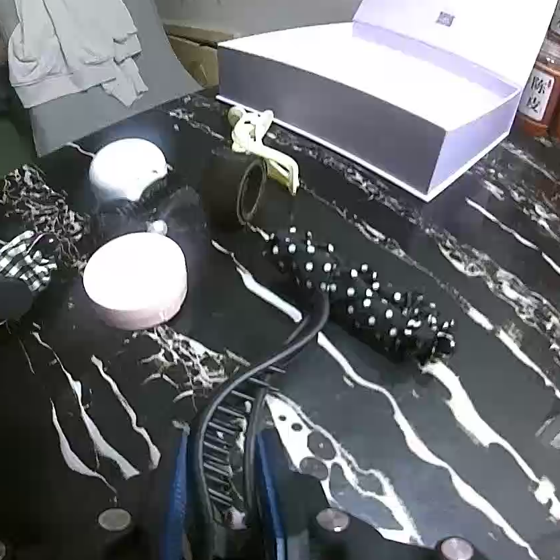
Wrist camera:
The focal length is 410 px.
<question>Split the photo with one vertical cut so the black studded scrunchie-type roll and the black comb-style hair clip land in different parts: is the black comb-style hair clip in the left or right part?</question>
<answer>Left.</answer>
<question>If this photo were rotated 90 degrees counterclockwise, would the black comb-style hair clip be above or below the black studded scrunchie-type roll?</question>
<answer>Below.</answer>
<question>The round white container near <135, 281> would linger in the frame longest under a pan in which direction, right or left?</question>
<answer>Left.</answer>
